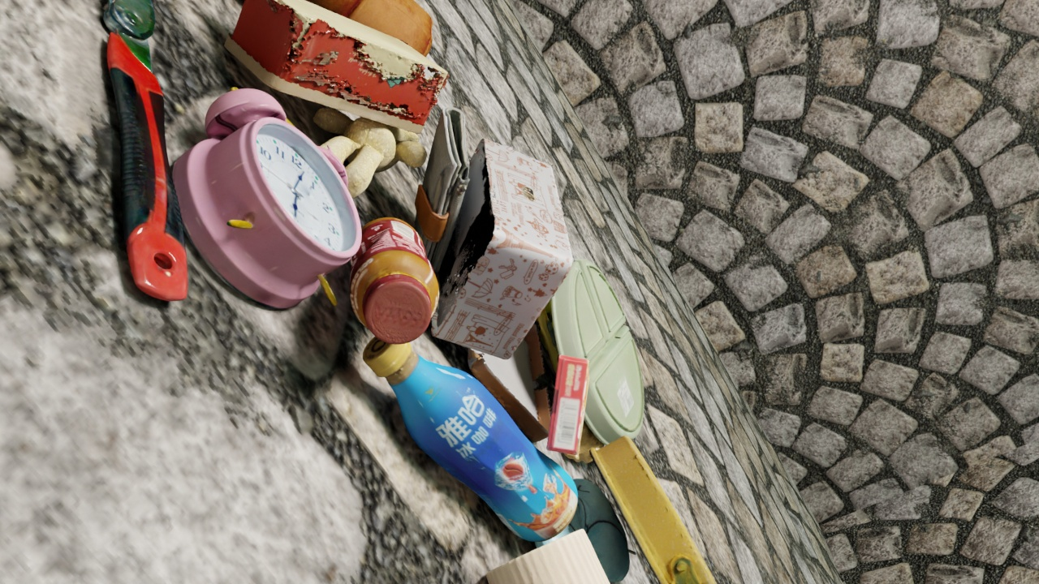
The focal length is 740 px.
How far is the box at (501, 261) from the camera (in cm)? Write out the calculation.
Edges: (544, 162), (467, 348)
Real size ≈ 19.8 cm
Size in pixels = √((544 − 467)² + (348 − 162)²) = 201 px
Distance from the camera = focal length × real size / size in pixels = 740 × 19.8 / 201 = 72.9 cm
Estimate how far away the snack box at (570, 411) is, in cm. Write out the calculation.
Edges: (575, 357), (562, 453)
Real size ≈ 8.4 cm
Size in pixels = √((575 − 562)² + (453 − 357)²) = 97 px
Distance from the camera = focal length × real size / size in pixels = 740 × 8.4 / 97 = 64.1 cm
